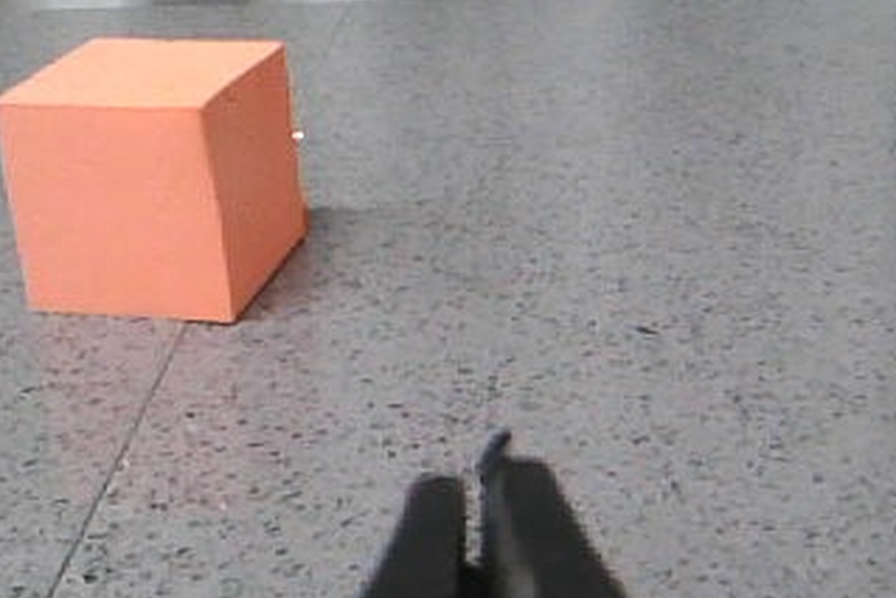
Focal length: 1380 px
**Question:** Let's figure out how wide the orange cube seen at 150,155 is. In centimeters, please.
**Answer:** 8.4 cm.

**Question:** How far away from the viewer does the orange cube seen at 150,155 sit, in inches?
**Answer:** 14.2 in.

